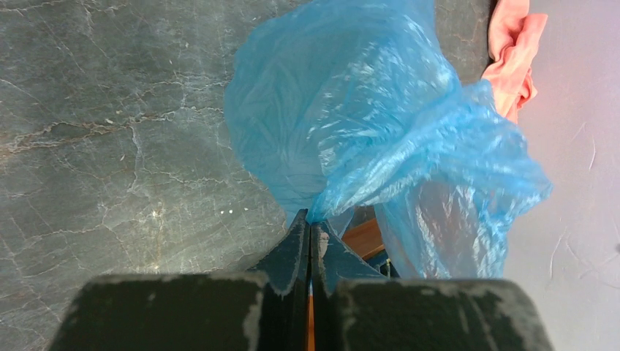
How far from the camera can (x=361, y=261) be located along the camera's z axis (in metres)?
0.088

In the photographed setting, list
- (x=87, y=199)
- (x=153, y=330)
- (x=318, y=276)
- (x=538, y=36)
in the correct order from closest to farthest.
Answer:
(x=153, y=330)
(x=318, y=276)
(x=87, y=199)
(x=538, y=36)

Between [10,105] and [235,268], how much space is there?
0.171 m

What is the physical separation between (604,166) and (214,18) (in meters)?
0.790

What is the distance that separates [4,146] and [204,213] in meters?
0.112

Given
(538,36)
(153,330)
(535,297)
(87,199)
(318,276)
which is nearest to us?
(153,330)

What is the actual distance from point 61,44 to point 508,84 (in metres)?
0.661

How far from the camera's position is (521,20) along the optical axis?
1.893 feet

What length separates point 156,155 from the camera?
0.198m

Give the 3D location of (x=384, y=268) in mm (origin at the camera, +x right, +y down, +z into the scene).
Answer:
(69, 90, 311)

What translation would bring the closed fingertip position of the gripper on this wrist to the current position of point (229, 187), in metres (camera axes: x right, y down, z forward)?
(-0.062, -0.010, 0.090)

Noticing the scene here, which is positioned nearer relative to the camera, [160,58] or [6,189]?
[6,189]

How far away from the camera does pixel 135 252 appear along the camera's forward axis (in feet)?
0.652

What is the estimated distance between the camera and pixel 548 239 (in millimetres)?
704

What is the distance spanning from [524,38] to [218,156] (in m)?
0.612

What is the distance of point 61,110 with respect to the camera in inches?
6.34

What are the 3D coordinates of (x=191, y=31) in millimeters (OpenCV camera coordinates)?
(-79, -93, 200)

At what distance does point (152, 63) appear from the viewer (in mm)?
187

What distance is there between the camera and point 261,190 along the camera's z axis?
0.854ft

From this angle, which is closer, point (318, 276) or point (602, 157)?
point (318, 276)

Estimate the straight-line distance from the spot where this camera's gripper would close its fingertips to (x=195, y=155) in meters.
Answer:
0.109

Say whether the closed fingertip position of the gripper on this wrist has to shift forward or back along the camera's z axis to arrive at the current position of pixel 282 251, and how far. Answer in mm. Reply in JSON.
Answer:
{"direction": "back", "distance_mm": 55}

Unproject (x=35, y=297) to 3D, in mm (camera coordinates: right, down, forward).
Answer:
(-149, 64, 166)

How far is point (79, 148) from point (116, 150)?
0.058 ft

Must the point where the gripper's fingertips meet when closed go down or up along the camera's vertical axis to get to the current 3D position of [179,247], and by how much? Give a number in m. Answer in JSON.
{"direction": "down", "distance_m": 0.031}

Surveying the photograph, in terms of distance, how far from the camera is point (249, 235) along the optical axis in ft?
0.854
